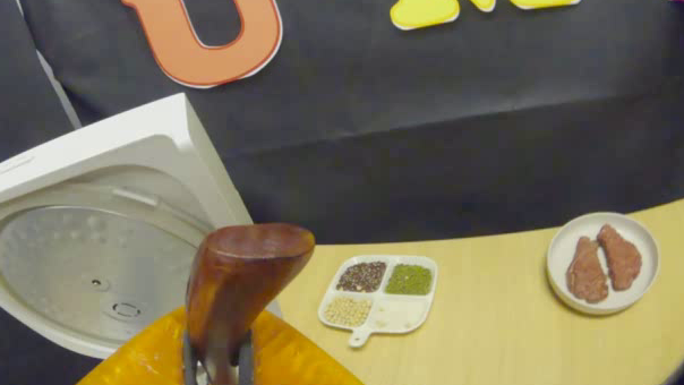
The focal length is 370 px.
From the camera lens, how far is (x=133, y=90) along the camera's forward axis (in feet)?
1.912

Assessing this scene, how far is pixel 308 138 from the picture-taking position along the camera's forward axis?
2.039 feet

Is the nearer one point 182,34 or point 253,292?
point 253,292

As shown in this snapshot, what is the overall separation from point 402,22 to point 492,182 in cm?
32.8

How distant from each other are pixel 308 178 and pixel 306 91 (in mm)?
175

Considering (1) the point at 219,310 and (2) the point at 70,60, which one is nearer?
(1) the point at 219,310

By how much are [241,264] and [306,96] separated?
547 mm

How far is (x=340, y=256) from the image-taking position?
2.008ft

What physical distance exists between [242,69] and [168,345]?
0.568 metres

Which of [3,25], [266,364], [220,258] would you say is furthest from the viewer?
[3,25]

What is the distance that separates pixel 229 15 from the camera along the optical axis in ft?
1.729

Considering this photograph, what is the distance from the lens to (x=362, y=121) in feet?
1.959

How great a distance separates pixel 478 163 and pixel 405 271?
0.233 m

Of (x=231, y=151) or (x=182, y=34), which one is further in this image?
(x=231, y=151)

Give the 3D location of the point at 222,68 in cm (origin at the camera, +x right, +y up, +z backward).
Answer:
(-19.6, 24.4, -57.2)

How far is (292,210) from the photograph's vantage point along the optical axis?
27.19 inches

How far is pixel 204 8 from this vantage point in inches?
20.49

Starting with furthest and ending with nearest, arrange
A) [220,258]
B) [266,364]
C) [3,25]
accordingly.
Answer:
1. [3,25]
2. [266,364]
3. [220,258]

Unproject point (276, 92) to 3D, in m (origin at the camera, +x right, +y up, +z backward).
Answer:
(-0.104, 0.191, -0.589)

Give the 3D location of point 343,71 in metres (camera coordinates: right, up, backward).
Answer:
(0.012, 0.216, -0.563)

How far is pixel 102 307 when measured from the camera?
20.0cm

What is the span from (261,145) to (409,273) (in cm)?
35.6

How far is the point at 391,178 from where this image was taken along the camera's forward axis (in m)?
0.634
